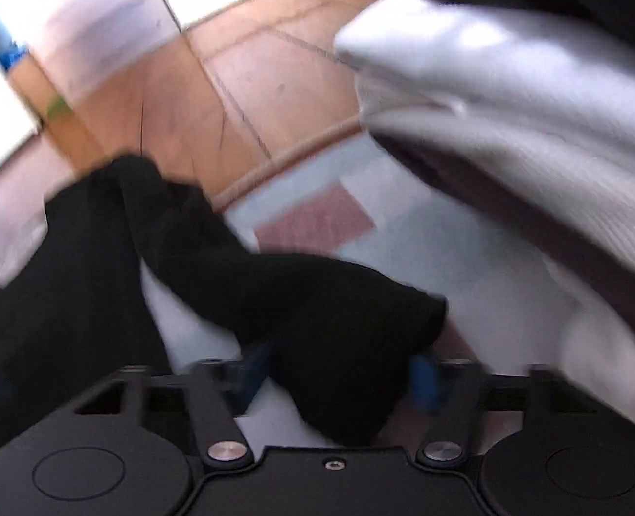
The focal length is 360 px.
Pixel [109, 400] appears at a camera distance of 7.5 cm.
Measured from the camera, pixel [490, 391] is 8.1 cm away.
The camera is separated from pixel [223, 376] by 9.5 cm.
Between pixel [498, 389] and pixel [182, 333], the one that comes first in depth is pixel [498, 389].
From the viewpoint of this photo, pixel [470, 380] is 8.1 cm away.
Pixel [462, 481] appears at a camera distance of 4.7 cm.
